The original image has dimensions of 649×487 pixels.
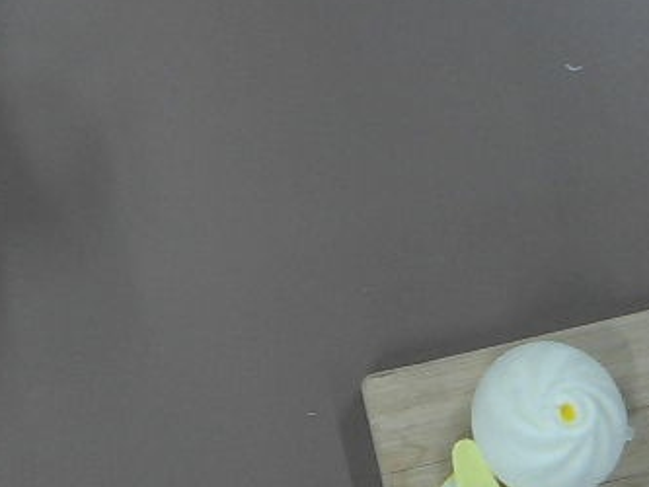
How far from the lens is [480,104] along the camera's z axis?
16.69 inches

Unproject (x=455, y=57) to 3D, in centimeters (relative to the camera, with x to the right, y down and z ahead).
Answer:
(6.2, -8.9, 43.0)

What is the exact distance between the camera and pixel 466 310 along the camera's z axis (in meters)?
0.400

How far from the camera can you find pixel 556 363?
0.345m

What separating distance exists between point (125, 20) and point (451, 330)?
0.214 metres

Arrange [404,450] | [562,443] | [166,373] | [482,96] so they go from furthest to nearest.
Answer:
1. [482,96]
2. [166,373]
3. [404,450]
4. [562,443]

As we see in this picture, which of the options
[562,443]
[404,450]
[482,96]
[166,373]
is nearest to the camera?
[562,443]

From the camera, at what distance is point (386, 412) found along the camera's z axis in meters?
0.373

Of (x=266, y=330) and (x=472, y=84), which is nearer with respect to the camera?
(x=266, y=330)

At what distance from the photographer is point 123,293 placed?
0.404 metres

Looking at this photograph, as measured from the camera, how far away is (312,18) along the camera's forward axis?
436 mm

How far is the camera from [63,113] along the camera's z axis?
1.394ft

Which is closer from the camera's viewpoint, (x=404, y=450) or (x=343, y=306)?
(x=404, y=450)

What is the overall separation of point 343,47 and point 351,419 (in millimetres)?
174

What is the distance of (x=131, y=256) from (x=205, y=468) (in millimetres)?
99

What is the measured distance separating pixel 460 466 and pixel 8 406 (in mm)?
194

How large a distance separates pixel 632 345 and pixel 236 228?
0.178 metres

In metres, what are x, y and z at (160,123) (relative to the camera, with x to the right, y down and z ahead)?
(-0.077, -0.056, 0.423)

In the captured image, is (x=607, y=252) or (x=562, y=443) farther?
(x=607, y=252)

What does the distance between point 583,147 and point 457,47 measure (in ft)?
0.248

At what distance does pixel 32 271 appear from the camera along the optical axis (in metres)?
0.407

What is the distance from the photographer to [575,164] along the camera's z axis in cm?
41.6

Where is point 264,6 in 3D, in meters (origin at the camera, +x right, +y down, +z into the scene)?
(-0.029, -0.115, 0.437)
